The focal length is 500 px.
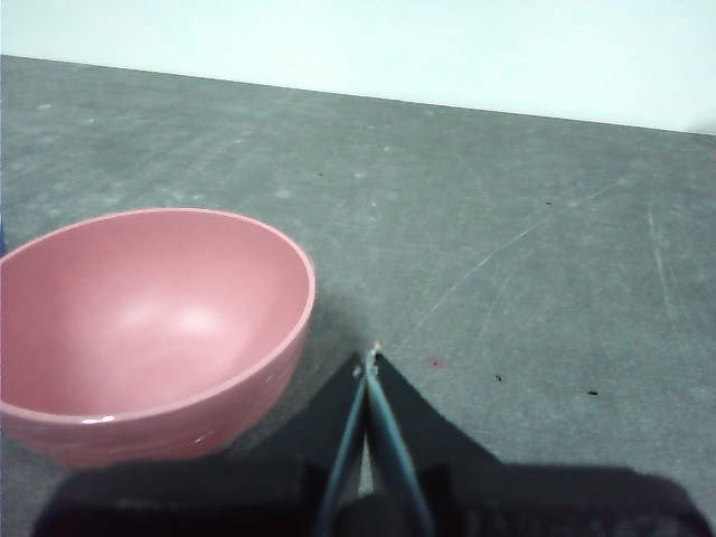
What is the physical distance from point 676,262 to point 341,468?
0.419 m

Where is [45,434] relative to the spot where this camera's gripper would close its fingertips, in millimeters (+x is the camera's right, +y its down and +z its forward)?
(-103, 28, 28)

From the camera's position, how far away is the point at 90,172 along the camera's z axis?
478 millimetres

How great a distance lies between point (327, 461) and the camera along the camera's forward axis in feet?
0.259

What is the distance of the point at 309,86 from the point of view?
0.764 metres

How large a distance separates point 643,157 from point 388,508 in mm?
642

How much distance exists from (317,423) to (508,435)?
200 millimetres

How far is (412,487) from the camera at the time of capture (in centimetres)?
7.7

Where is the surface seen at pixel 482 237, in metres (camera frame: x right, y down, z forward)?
(0.098, -0.025, 0.429)

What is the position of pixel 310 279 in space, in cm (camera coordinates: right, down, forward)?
(-2.6, 0.6, 23.0)

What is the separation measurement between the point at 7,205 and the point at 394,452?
456mm

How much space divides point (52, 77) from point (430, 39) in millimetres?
536

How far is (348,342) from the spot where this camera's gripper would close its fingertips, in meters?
0.180

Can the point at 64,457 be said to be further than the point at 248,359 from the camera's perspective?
No

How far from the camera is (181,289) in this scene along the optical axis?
11.11 inches

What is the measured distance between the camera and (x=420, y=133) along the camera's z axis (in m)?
0.635

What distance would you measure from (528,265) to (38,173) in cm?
44.6

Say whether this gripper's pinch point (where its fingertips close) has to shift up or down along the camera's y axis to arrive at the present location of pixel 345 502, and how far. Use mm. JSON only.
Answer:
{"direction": "down", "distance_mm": 18}

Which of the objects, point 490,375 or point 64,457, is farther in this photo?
point 490,375

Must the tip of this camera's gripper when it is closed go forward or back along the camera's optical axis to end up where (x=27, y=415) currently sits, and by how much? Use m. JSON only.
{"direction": "forward", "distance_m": 0.025}

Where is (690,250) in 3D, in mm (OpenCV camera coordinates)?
(276, -14, 433)

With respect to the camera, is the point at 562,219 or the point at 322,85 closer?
the point at 562,219

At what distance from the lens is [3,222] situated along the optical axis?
39.8 cm

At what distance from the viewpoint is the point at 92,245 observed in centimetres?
26.1

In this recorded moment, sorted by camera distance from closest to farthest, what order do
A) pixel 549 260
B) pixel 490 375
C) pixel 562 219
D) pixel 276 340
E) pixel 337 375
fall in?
pixel 337 375 → pixel 276 340 → pixel 490 375 → pixel 549 260 → pixel 562 219

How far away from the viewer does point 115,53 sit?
0.781 m

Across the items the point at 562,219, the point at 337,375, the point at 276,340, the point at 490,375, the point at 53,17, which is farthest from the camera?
the point at 53,17
